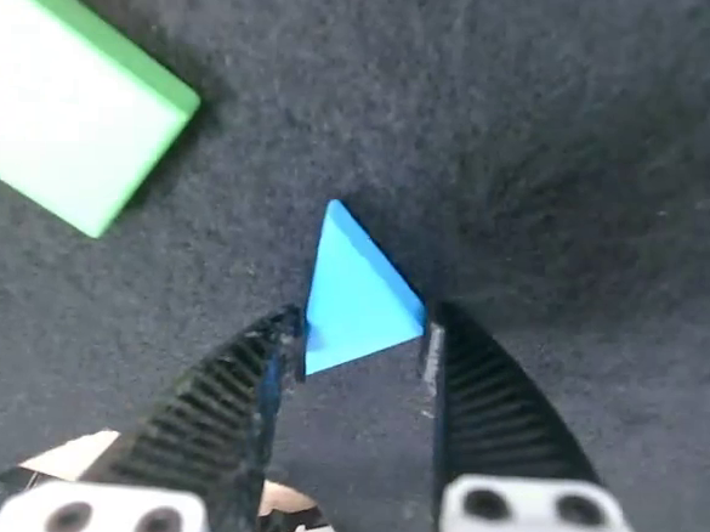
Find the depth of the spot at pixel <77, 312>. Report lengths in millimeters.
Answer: 145
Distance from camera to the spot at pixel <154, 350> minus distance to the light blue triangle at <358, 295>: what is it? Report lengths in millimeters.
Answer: 28
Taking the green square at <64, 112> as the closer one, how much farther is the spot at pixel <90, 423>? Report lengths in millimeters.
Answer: 86
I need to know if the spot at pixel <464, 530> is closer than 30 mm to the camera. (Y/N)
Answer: N
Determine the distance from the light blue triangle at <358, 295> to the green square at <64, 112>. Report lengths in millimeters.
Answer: 69
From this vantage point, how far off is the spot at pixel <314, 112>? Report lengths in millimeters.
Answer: 104
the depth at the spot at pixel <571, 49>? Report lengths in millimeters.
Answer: 94
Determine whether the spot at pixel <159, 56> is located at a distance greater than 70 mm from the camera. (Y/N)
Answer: Y
